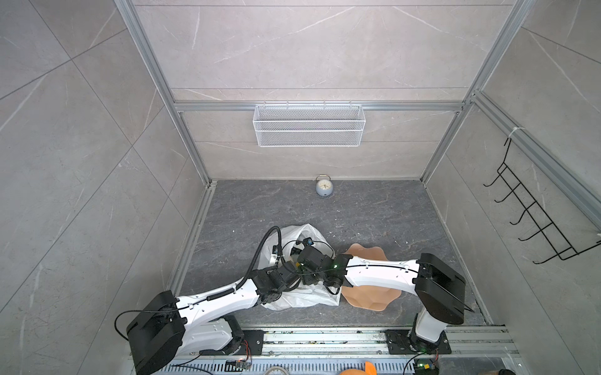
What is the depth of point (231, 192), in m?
1.17
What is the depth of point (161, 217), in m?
0.88
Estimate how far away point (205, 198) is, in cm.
120.2
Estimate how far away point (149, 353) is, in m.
0.41
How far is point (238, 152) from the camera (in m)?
1.14
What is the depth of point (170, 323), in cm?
41.5
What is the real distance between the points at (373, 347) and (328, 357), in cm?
14.9
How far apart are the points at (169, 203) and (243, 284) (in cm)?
59.1
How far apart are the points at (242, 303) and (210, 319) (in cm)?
7.5
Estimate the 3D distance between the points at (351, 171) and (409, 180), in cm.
32.3
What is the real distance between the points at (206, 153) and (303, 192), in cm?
52.6
